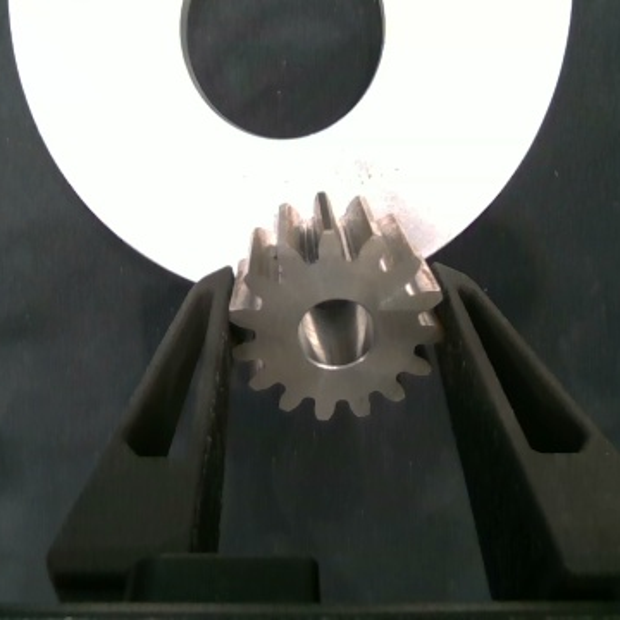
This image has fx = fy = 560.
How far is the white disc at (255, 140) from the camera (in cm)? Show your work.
Physical size ≈ 12.7 cm
Endpoints: (43, 140), (533, 140)
Size in pixels = 533 − 43 = 490 px
Distance from the camera = focal length × physical size ÷ size in pixels = 560 × 12.7 ÷ 490 = 14.5 cm
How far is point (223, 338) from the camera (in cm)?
10.0
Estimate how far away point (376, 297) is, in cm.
10.4
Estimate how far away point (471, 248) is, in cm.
15.7
